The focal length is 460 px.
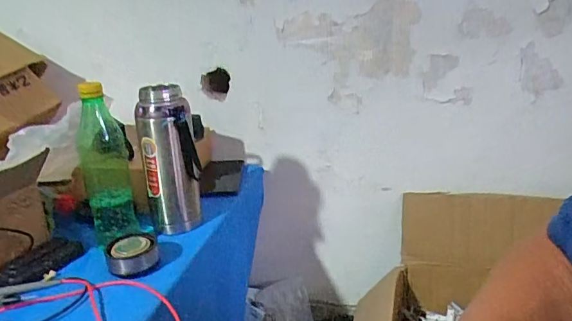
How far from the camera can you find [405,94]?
85.5cm

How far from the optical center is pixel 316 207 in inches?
37.62

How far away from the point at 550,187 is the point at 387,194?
0.29 meters

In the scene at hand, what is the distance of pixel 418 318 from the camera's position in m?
0.92

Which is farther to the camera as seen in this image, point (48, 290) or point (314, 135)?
point (314, 135)

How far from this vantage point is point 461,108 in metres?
0.84

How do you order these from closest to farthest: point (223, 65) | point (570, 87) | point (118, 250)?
point (118, 250) → point (570, 87) → point (223, 65)

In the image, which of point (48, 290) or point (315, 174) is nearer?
point (48, 290)

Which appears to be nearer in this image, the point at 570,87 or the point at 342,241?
the point at 570,87

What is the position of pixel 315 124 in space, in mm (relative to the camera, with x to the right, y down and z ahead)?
(59, -73, 914)

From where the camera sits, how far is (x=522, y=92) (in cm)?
81.0

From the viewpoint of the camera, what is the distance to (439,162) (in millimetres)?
872

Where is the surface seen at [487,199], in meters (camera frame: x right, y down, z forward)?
(0.383, 0.075, 0.869)

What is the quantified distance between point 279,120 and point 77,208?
0.41 metres

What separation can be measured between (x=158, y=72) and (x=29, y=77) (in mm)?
243

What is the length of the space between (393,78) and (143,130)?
1.511ft

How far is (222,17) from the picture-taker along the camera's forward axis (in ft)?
2.74

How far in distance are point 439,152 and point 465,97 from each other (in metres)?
0.11

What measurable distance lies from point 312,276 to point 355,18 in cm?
54.8

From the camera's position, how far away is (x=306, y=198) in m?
0.95

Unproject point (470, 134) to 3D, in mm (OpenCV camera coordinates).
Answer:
(341, -48, 842)

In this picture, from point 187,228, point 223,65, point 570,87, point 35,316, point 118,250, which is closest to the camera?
point 35,316

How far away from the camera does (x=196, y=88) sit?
968 millimetres
